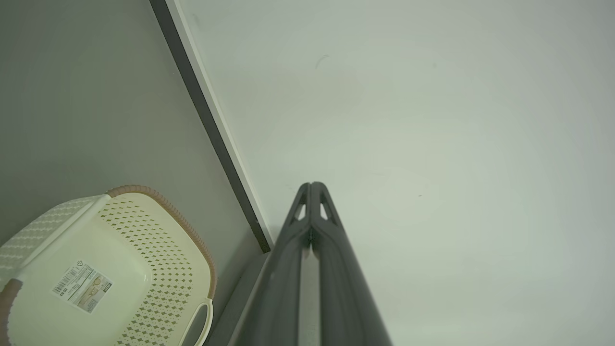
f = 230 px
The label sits 0.36 metres from the camera.
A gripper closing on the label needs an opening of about 0.07 metres.
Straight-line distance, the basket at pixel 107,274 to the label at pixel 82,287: 0.04 metres.
